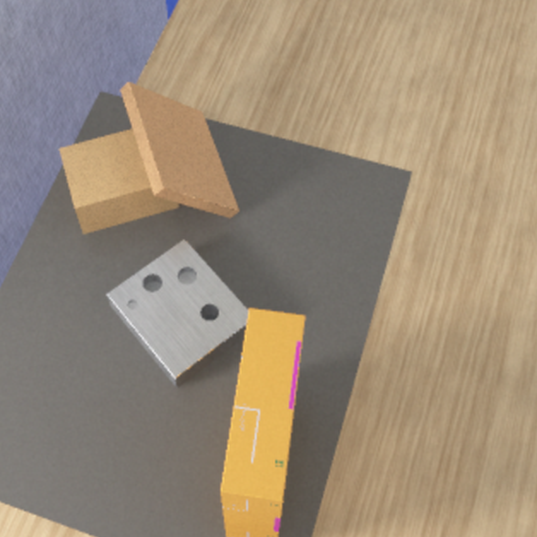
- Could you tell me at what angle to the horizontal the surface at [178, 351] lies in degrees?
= 0
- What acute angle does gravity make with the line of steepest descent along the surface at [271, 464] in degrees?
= 90
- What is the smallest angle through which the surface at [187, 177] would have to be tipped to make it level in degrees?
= 48
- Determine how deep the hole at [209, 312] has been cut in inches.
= 1
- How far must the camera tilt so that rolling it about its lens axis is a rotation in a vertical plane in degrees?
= 63
